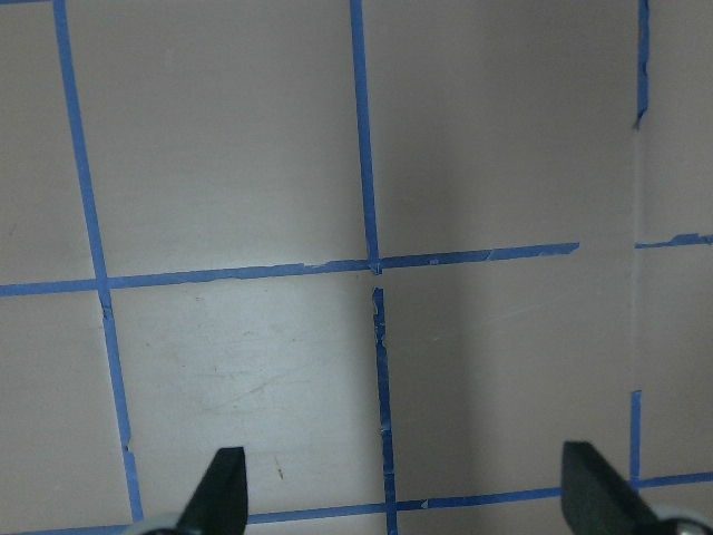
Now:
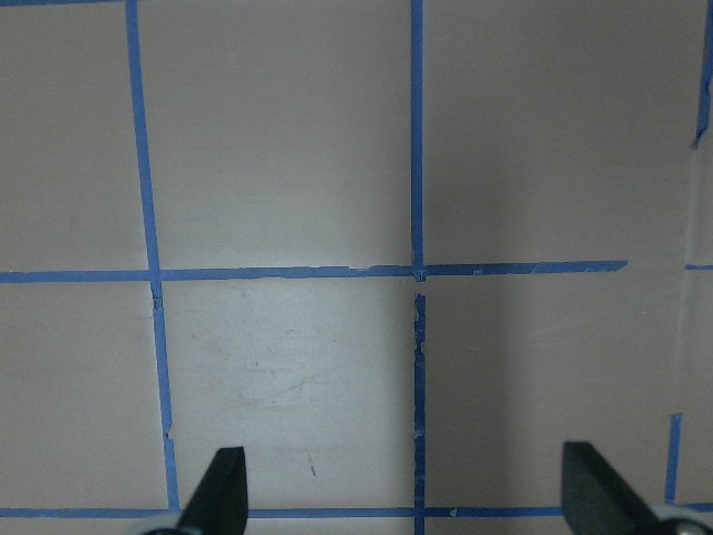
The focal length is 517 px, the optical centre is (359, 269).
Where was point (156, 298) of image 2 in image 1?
[105, 307]
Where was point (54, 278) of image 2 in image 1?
out of view
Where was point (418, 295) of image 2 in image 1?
[376, 289]
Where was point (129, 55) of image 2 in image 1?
[61, 56]
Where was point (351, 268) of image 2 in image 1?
[306, 264]
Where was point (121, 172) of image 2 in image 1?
[60, 178]
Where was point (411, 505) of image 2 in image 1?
[382, 500]
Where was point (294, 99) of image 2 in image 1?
[237, 96]
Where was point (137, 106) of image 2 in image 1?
[73, 109]
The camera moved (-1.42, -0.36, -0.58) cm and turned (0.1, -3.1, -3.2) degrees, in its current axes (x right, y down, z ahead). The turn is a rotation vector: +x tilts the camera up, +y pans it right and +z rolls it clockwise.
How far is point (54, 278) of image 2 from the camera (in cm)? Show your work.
In image 1: out of view, so can't triangulate
Estimated depth ≈ 47.3 cm
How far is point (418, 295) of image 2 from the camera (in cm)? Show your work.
In image 1: (376, 289)
Lens distortion: small
With the camera's turn undone = (376, 289) rotated by (-0.1, 3.1, 3.2) degrees = (403, 292)
Shift in x = 403 - 418 = -15 px
Pixels from centre = 403 - 359 = 44 px
Depth = (focal length · move right - pixels from centre · move ahead) / shift = (517 · (-1.42) - 44 · (-0.58)) / (-15) = (-734.14 - (-25.52)) / (-15) = -708.62 / (-15) = 47.2 cm
